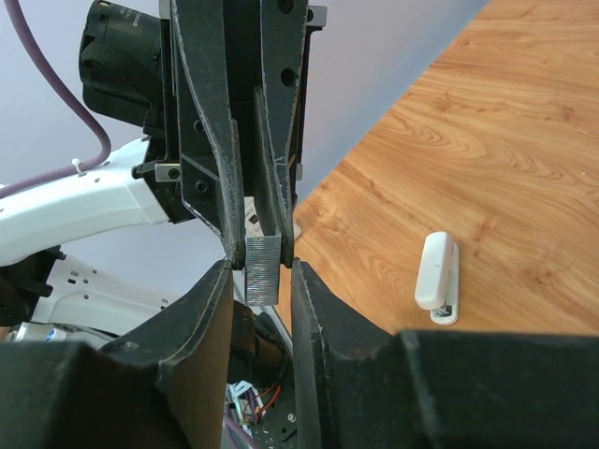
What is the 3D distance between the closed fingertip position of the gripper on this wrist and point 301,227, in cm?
59.1

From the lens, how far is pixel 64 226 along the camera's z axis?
324 millimetres

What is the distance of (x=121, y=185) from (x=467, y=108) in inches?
21.31

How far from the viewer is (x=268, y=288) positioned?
0.144 m

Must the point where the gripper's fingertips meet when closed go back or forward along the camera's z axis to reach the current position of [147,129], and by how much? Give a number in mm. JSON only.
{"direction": "forward", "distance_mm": 123}

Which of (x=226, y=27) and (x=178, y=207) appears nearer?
(x=226, y=27)

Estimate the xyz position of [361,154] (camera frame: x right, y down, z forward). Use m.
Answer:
(0.111, -0.126, 0.741)

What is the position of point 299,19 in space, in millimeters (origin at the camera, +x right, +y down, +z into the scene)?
(0, -88, 172)

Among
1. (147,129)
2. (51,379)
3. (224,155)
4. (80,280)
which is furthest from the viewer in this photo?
(80,280)

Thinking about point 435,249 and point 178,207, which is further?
point 435,249

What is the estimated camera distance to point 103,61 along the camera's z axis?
0.232 m

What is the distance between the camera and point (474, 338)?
0.036 m

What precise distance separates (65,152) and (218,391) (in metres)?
0.645

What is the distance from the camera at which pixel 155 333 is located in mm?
78

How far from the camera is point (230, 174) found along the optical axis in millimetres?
147

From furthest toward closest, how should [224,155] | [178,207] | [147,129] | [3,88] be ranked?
[3,88], [178,207], [147,129], [224,155]

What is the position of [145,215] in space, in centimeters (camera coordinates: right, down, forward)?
(-12.7, -0.7, 32.0)

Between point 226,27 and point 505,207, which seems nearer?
point 226,27

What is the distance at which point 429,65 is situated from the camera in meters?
0.814

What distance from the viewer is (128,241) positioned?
2.415ft

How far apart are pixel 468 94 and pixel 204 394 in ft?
2.240

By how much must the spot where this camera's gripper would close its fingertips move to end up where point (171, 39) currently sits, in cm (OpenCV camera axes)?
(-3.8, -10.2, 3.1)

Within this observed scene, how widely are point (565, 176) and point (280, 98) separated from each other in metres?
0.445

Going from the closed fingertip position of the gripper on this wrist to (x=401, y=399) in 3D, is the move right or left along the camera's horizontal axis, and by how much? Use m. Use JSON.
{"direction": "right", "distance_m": 0.030}

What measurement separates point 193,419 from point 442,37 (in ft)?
2.883

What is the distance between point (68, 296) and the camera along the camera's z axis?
1.262ft

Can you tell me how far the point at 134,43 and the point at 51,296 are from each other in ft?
0.897
